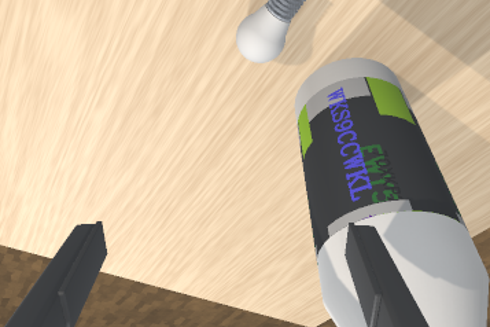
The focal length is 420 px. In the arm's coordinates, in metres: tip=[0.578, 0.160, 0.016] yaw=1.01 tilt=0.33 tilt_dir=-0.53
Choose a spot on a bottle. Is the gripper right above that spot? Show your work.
Bottle: at (395, 195)
Spot straight below the gripper: (231, 29)
Error right in the image: about 0.052 m
Error up in the image: about -0.016 m
Image right, in the arm's axes = (cos(yaw), sin(yaw)) = (cos(1.01), sin(1.01)) = (0.532, 0.847)
Image up, in the arm's axes = (-sin(yaw), cos(yaw)) = (-0.847, 0.532)
Move = error right * image right + error up * image up = 0.052 * (0.532, 0.847) + (-0.016) * (-0.847, 0.532) = (0.041, 0.036) m
New position = tip + move = (0.578, 0.160) + (0.041, 0.036) = (0.619, 0.196) m
Length of the move = sqrt(0.041^2 + 0.036^2) = 0.055 m
Lined up (within 0.02 m)? 0.055 >= 0.02, so no
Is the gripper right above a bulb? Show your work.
Bulb: at (271, 24)
Spot straight below the gripper: (231, 29)
Error right in the image: about 0.016 m
Error up in the image: about 0.011 m
Image right, in the arm's axes = (cos(yaw), sin(yaw)) = (cos(1.01), sin(1.01)) = (0.532, 0.847)
Image up, in the arm's axes = (-sin(yaw), cos(yaw)) = (-0.847, 0.532)
Move = error right * image right + error up * image up = 0.016 * (0.532, 0.847) + 0.011 * (-0.847, 0.532) = (-0.001, 0.019) m
New position = tip + move = (0.578, 0.160) + (-0.001, 0.019) = (0.577, 0.179) m
Length of the move = sqrt((-0.001)^2 + 0.019^2) = 0.019 m
Lined up (within 0.02 m)? 0.019 < 0.02, so yes
